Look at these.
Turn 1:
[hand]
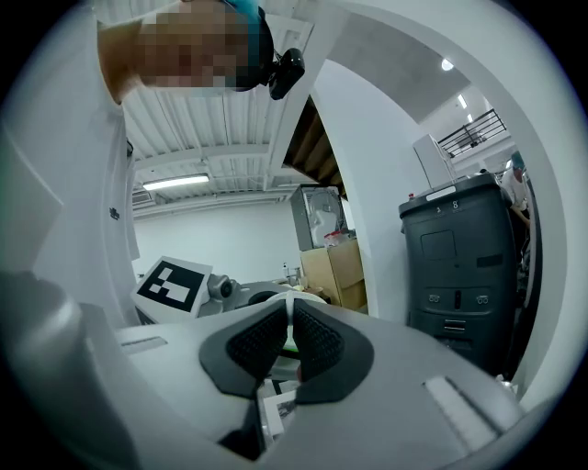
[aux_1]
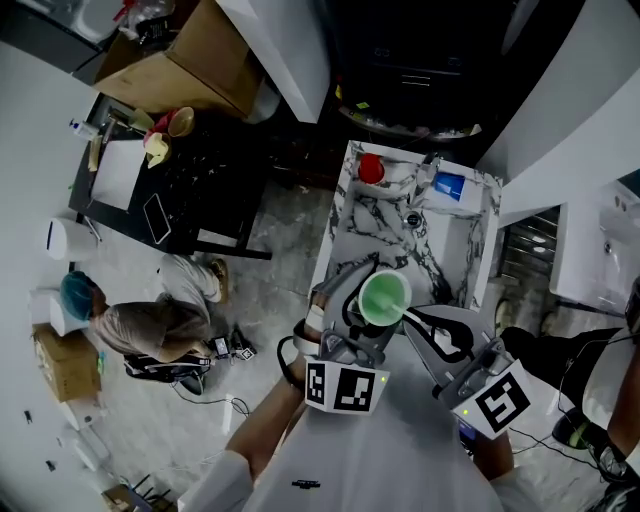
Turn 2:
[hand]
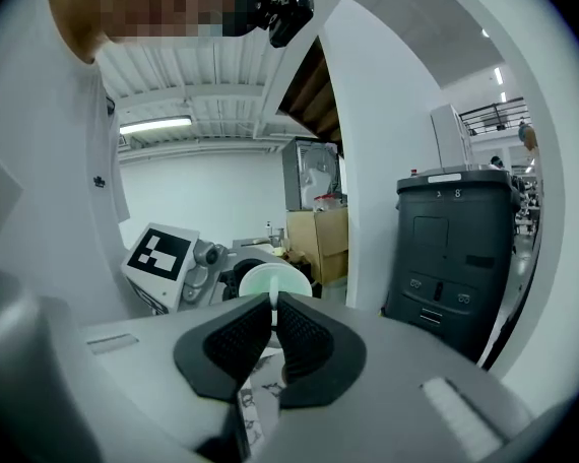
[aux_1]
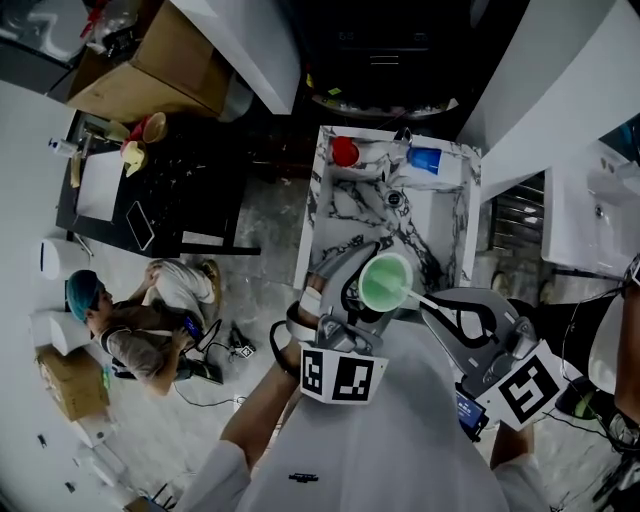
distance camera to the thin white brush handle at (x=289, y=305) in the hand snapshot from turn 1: 10 centimetres
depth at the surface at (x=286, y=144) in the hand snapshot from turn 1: 186 centimetres
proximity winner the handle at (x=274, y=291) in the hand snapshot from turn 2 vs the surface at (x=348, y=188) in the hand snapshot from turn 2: The handle at (x=274, y=291) in the hand snapshot from turn 2
